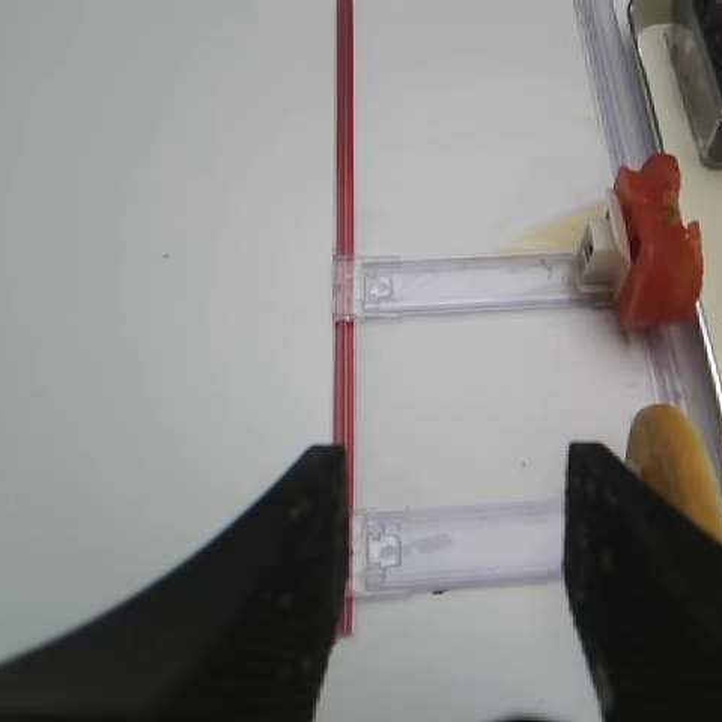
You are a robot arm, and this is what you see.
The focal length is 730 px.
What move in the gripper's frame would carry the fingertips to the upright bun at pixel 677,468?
Right by 0.083 m / down by 0.079 m / forward by 0.132 m.

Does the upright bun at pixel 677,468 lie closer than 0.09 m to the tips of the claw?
No.

